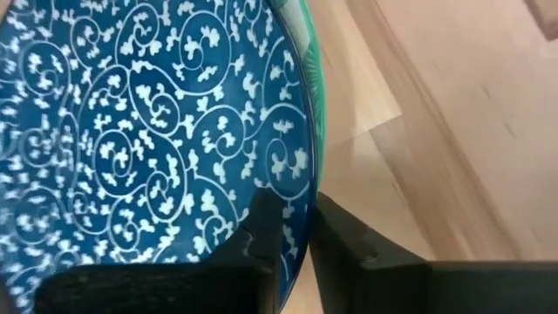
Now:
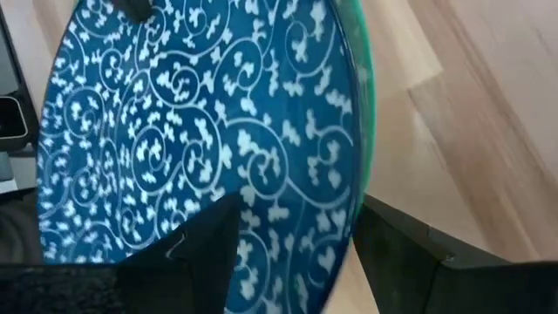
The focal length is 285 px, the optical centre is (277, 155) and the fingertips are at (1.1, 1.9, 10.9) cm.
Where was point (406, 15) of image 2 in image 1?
[367, 57]
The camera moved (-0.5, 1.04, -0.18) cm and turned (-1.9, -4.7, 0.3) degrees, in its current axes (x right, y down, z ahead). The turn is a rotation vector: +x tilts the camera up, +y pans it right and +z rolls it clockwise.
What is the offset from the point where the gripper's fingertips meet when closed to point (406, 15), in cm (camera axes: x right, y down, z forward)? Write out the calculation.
Match in image 1: (367, 57)
Lens distortion: small
Corrected for the turn = (367, 57) rotated by (1.9, 4.7, -0.3) degrees = (394, 43)
Shift in y = 43 - 15 = 28 px
Pixels from centre = 43 - 155 = -112 px
Depth = (focal length × move down - pixels from centre × move ahead) / shift = (285 × 1.04 - (-112) × (-0.18)) / 28 = (296.4 - 20.16) / 28 = 276.24 / 28 = 9.9 cm
Right of the camera = (x - centre x) × depth / focal length = (406 - 277) × 9.9 / 285 = 4.5 cm
Down from the camera = (y - centre y) × depth / focal length = (15 - 155) × 9.9 / 285 = -4.9 cm
Offset = (right, down, depth) - fingertips = (4.5, -4.9, 9.9) - (1.1, 1.9, 10.9) = (3.4, -6.8, -1.0) cm
Is that point where the fingertips would close? no
